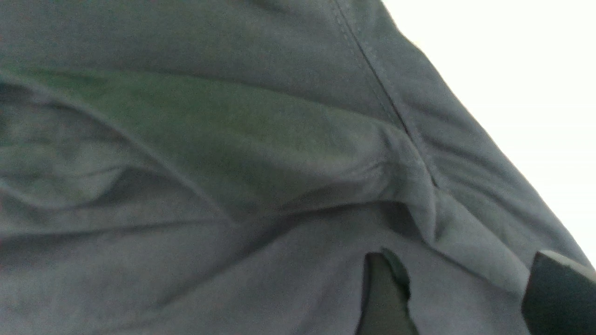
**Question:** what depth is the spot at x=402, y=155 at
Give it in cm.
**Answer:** 17.5 centimetres.

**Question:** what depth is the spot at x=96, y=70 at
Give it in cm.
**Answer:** 16.5 centimetres.

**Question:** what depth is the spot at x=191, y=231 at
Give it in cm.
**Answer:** 17.1 centimetres.

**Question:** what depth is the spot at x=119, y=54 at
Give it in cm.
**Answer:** 16.5 centimetres.

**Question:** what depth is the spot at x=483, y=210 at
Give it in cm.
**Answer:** 18.9 centimetres.

